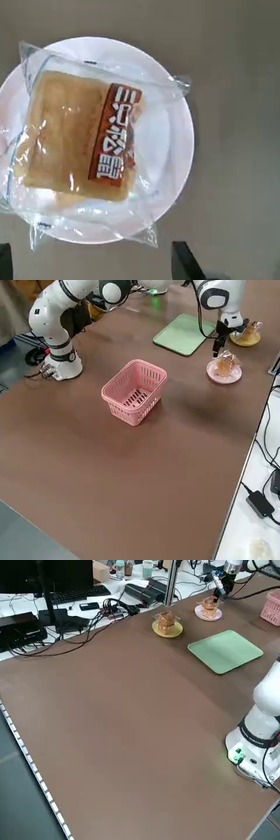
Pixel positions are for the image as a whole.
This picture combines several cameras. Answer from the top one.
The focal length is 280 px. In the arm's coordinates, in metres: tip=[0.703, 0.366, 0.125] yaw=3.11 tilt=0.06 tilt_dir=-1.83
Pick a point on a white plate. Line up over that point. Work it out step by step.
White plate: at (179, 138)
Spot straight below the gripper: (98, 199)
Gap right in the image: about 0.073 m
Gap up in the image: about 0.056 m
Image right, in the arm's axes = (cos(yaw), sin(yaw)) = (cos(3.11), sin(3.11)) = (-1.000, 0.032)
Image up, in the arm's axes = (-sin(yaw), cos(yaw)) = (-0.032, -1.000)
Move = gap right * image right + gap up * image up = 0.073 * (-1.000, 0.032) + 0.056 * (-0.032, -1.000) = (-0.075, -0.054) m
Goal = tip + move = (0.703, 0.366) + (-0.075, -0.054) = (0.628, 0.312) m
Length of the move = sqrt((-0.075)^2 + (-0.054)^2) = 0.092 m
Lined up before moving (within 0.02 m)? 0.092 >= 0.02, so no
